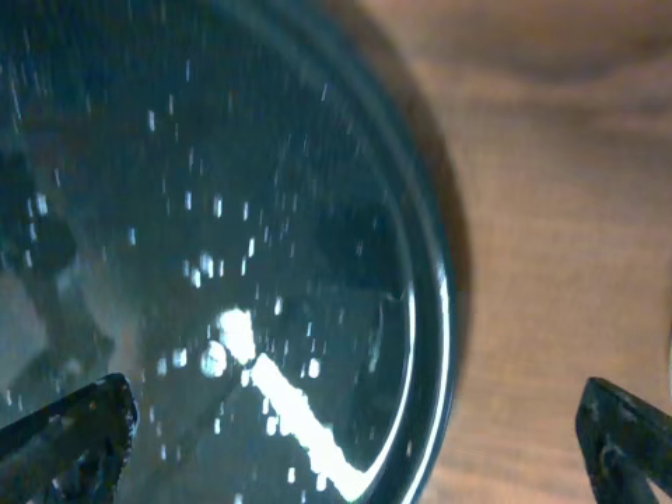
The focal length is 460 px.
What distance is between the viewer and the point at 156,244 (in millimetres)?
206

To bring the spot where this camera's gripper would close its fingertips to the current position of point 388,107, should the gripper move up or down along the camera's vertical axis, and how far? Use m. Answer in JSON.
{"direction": "up", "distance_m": 0.089}

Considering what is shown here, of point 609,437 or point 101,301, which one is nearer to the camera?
point 609,437

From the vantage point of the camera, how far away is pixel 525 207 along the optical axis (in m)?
0.184

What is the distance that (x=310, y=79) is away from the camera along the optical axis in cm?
18.1

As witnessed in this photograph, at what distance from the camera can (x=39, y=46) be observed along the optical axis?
0.642 ft

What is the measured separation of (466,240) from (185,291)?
12.7 cm

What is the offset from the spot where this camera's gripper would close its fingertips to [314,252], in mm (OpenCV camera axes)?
(-12, -34, 101)

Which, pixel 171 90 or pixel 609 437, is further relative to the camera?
pixel 171 90

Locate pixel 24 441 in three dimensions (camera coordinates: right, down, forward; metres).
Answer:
(-0.046, 0.028, 0.068)

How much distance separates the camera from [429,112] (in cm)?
18.3

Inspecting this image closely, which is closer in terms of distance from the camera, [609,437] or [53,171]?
[609,437]

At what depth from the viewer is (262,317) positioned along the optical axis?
20.6 cm

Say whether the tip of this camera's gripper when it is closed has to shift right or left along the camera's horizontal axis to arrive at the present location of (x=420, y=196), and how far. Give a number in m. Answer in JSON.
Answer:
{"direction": "right", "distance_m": 0.030}

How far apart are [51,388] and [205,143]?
149 mm

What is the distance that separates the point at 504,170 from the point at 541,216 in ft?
0.080

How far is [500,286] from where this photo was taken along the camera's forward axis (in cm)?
19.2

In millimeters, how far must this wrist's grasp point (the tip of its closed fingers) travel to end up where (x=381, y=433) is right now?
123

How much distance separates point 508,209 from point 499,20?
7.4 cm

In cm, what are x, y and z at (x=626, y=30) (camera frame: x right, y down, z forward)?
(11.0, -8.4, 16.7)

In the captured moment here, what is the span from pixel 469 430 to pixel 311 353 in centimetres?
8.1

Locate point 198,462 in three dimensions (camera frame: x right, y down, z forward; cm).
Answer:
(-6.8, 10.5, 22.7)

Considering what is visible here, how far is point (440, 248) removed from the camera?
7.05 inches

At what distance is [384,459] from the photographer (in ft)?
0.683

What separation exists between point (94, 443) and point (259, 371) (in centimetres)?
12.9
